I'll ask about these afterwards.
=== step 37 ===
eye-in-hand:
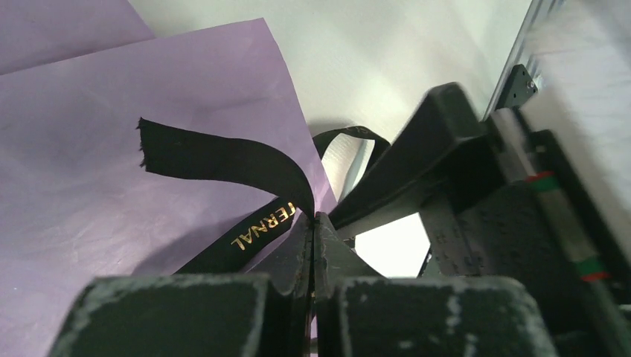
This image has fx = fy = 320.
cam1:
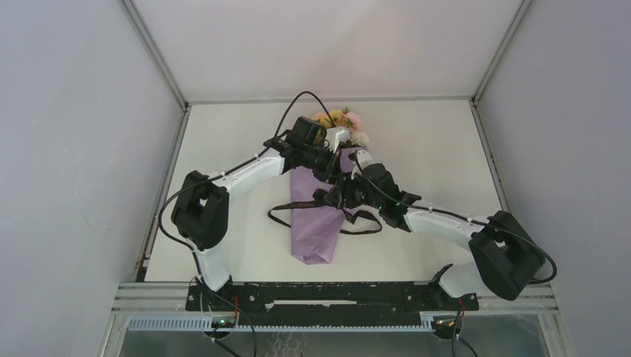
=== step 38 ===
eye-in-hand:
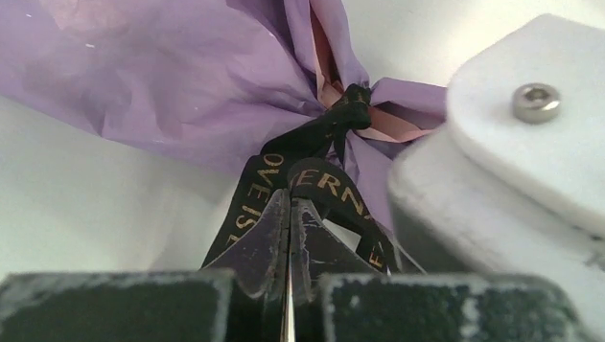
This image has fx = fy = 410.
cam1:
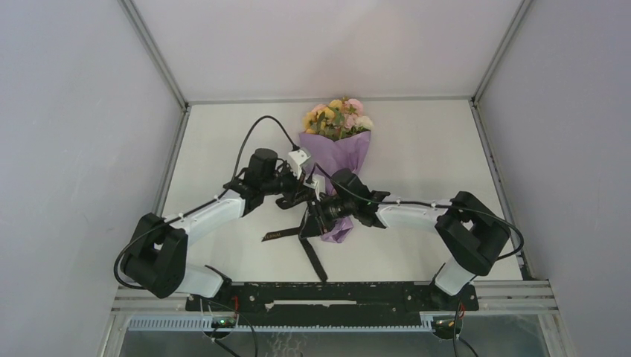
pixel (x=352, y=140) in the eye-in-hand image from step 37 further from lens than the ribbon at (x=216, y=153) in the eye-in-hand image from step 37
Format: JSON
{"result": true}
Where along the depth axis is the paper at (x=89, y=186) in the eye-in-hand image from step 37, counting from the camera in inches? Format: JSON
{"result_in": 6.8}
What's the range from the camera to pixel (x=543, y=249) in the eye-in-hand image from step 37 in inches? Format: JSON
{"result_in": 3.5}
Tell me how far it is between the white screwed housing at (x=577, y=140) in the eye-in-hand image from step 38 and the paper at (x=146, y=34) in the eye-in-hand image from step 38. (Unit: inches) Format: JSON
{"result_in": 7.4}
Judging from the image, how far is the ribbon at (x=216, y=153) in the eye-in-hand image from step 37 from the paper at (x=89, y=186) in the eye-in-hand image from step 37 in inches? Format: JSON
{"result_in": 2.8}
